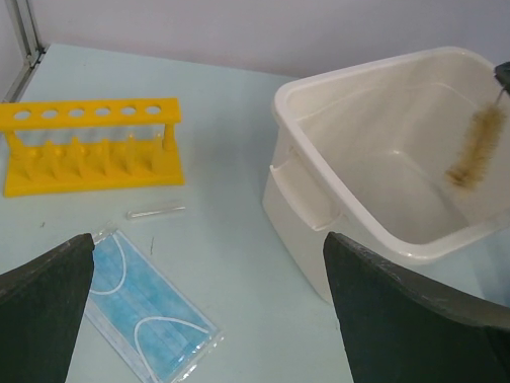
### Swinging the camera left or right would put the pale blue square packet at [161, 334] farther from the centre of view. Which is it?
Right.

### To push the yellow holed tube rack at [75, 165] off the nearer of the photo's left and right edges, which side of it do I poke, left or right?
Right.

